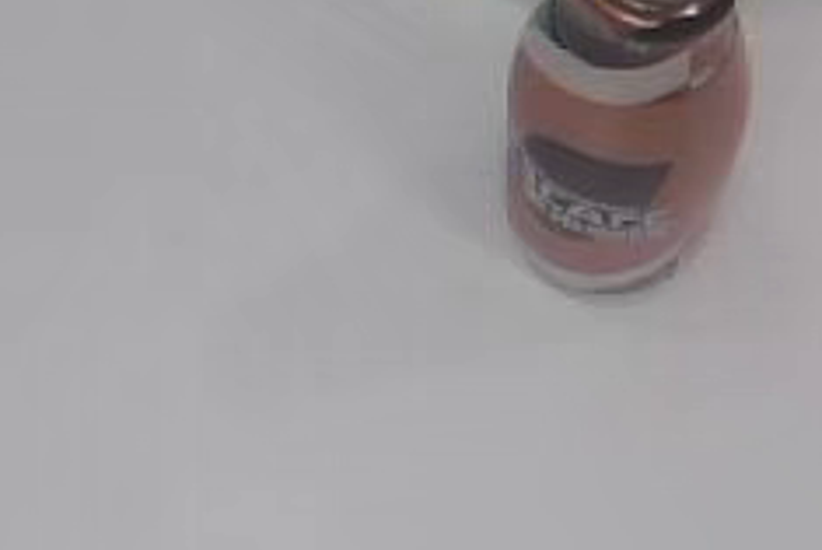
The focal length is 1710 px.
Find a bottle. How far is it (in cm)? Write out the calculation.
Position in the image: (631, 75)
Edge pixels: (522, 42), (742, 49)
Size in pixels = √((742 − 522)² + (49 − 42)²) = 220 px
Actual size ≈ 4.9 cm
Depth = focal length × actual size / size in pixels = 1710 × 4.9 / 220 = 38.1 cm
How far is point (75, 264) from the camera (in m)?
0.461
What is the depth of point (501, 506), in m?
0.457
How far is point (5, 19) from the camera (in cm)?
47.5
